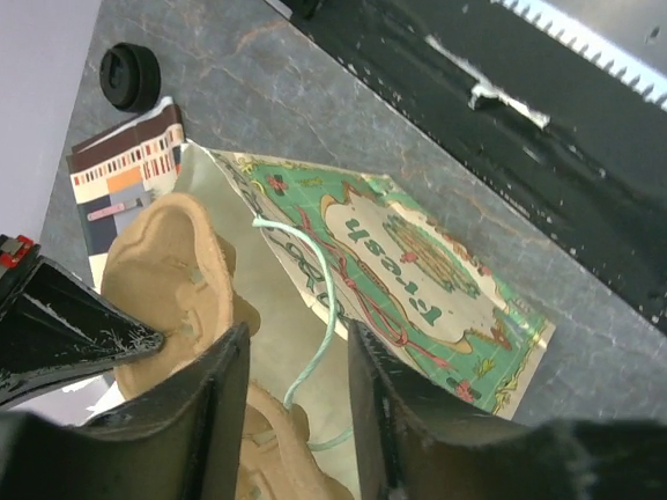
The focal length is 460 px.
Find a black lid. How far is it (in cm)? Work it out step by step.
Pixel: (128, 68)
Edges: (130, 44), (130, 111)
Apparent size = 111 - 44 = 67 px
Real size ≈ 8.4 cm
Distance from the camera = focal length * real size / apparent size = 460 * 8.4 / 67 = 57.7 cm
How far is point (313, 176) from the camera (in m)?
0.313
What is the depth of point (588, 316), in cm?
36.8
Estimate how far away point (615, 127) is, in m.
0.333
